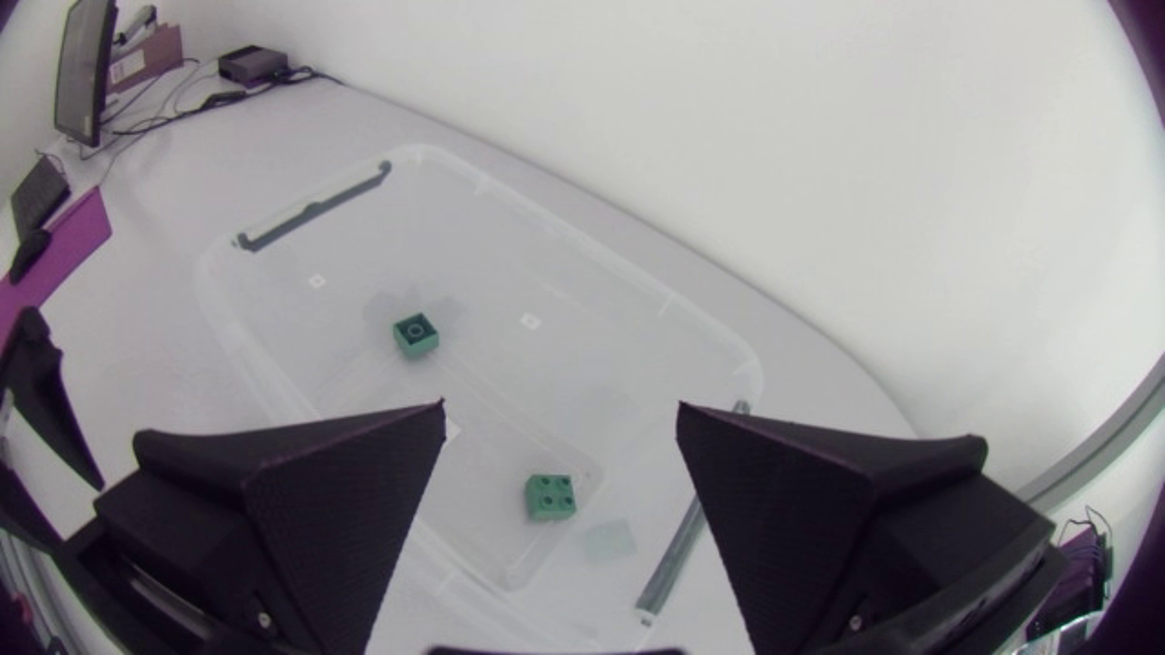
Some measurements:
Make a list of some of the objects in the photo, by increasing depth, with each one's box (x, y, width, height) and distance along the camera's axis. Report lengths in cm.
1. green toy block: [524, 475, 51, 45], 28.4 cm
2. clear plastic container: [197, 146, 566, 502], 29.0 cm
3. green toy block: [393, 313, 46, 45], 34.1 cm

